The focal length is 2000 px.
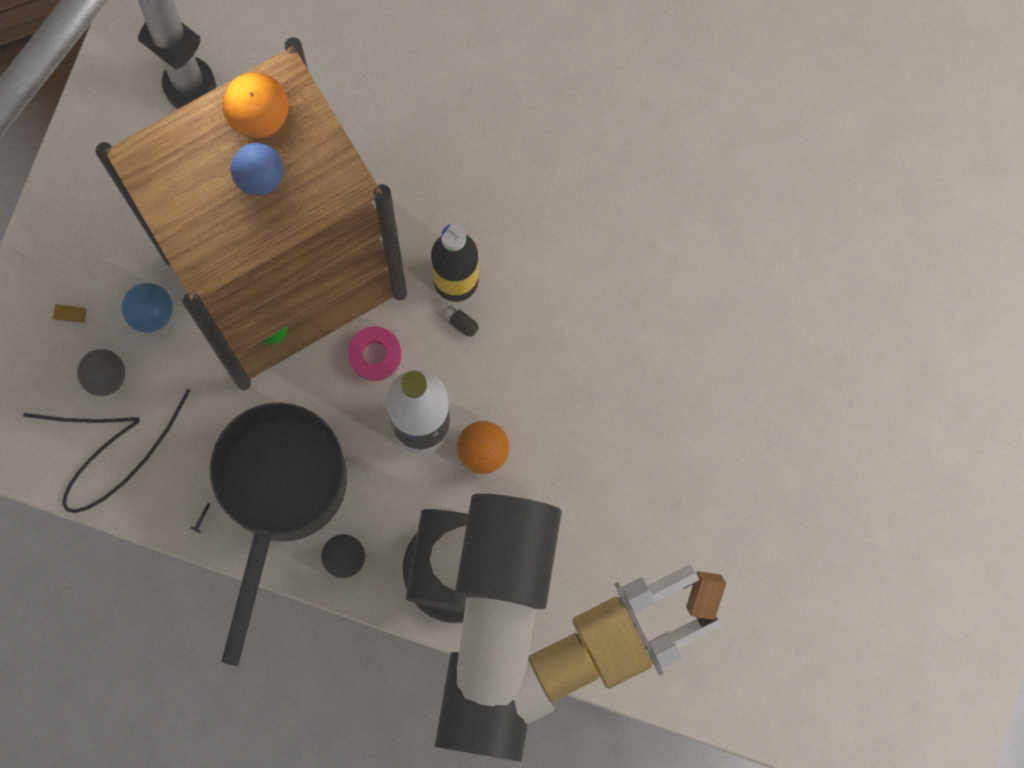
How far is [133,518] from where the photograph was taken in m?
2.603

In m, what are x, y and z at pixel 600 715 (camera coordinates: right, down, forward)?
(0.155, 0.580, 3.493)

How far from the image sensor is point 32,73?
2.246 metres

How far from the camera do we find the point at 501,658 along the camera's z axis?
2276 mm

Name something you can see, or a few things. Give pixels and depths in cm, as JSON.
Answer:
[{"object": "block", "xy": [69, 313], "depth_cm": 264.2}, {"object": "bottle", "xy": [418, 411], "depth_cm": 240.5}]

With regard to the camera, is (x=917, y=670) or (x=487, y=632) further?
(x=917, y=670)

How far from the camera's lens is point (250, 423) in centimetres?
259.5

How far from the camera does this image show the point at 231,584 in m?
3.526

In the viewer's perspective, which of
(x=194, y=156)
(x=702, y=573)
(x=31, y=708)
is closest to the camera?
(x=194, y=156)

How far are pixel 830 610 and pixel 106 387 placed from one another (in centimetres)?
98.2

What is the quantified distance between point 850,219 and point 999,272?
0.211 metres

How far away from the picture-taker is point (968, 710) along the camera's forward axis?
2572mm

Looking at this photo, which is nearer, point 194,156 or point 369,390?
point 194,156

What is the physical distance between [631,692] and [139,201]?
0.905 meters

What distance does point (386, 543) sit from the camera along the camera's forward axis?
8.535 feet

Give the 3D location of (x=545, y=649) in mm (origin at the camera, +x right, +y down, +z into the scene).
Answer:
(39, 313, 2352)

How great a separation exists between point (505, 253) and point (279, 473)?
1.378 ft

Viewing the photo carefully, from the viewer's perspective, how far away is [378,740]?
348.0cm
